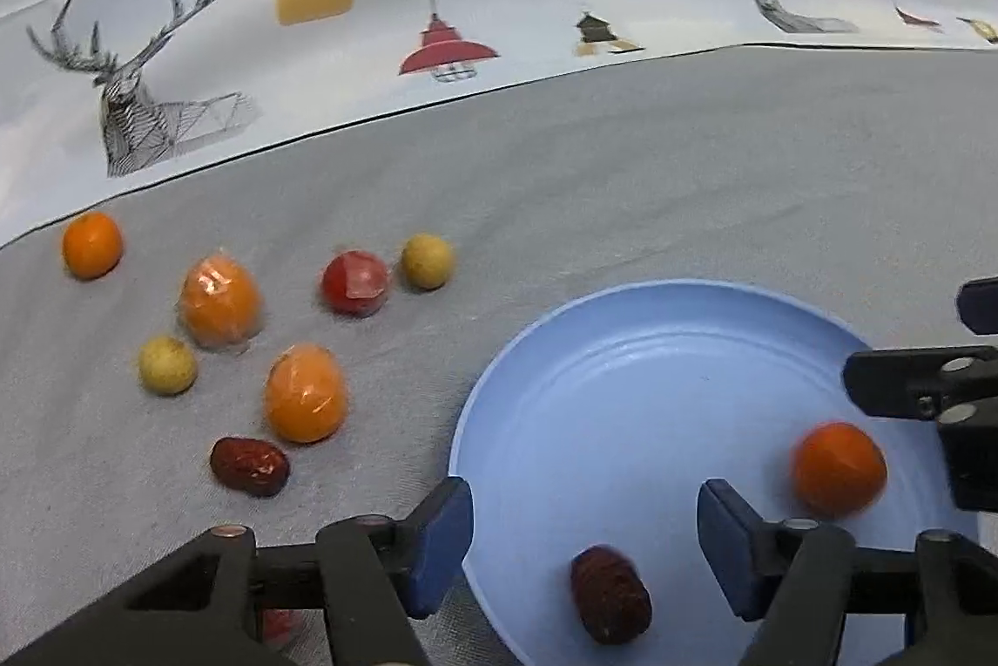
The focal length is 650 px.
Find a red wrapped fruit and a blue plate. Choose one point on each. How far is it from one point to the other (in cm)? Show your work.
Red wrapped fruit: at (355, 282), depth ≈ 28.6 cm
Blue plate: at (608, 363), depth ≈ 27.4 cm
Difference in the image plane ≈ 12.1 cm
Depth difference = 28.6 − 27.4 = 1.2 cm
Total distance = √(difference in the image plane² + depth difference²) = √(12.1² + 1.2²) = 12.2 cm
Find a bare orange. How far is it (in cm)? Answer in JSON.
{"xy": [93, 247], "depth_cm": 27.7}
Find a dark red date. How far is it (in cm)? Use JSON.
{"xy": [610, 594], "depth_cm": 18.9}
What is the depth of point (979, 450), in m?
0.107
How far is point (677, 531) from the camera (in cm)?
22.4
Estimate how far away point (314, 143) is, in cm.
38.5
